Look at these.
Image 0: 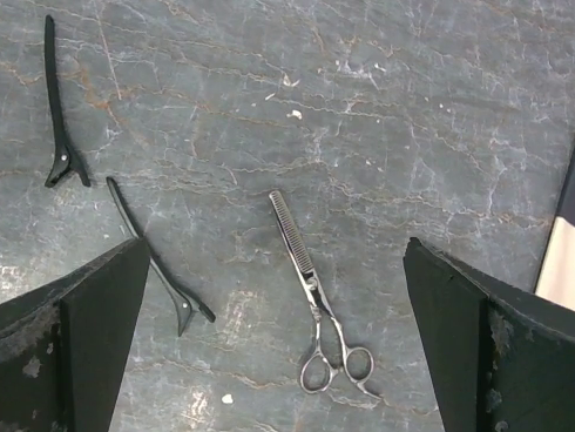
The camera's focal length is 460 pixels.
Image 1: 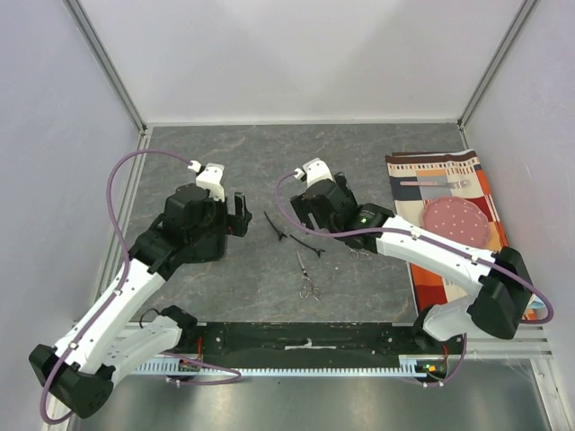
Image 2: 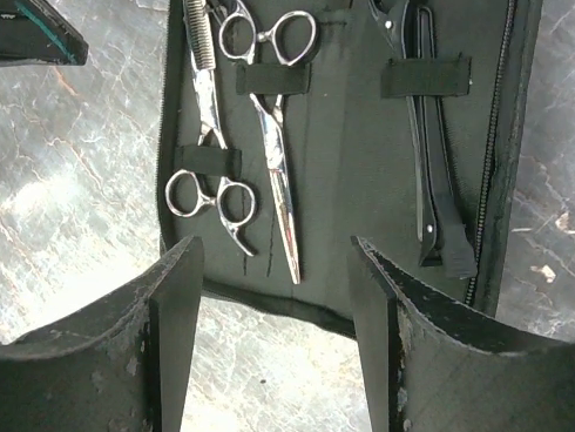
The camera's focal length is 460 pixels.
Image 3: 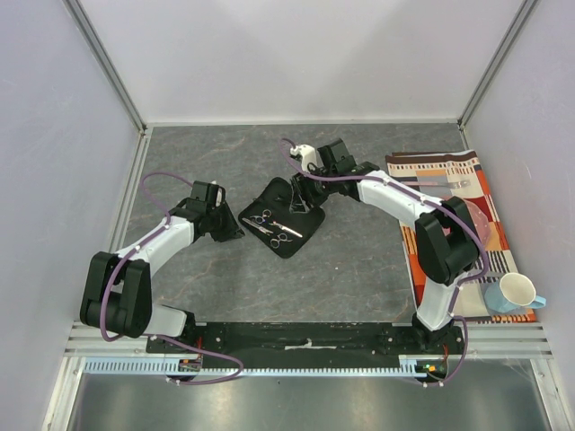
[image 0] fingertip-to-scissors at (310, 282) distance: 18.1 cm
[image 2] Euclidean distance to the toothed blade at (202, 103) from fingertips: 14.2 cm
